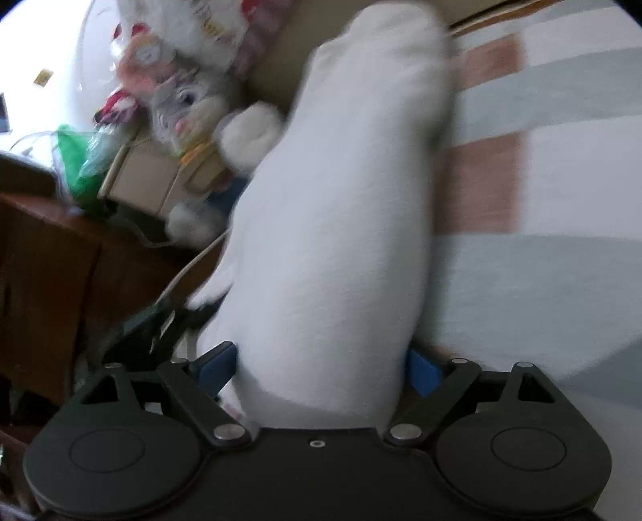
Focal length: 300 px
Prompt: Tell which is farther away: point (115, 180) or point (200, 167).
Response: My answer is point (115, 180).

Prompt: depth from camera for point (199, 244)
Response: 21.3 inches, roughly.

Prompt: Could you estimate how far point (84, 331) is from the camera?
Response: Maybe 16.1 inches.

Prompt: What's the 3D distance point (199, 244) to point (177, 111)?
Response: Somewhere around 10.8 inches.

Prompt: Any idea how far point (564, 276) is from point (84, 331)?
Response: About 23.9 inches, straight-line.

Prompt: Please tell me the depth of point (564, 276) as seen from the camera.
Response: The depth is 3.2 inches.

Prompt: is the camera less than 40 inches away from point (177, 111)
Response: Yes.

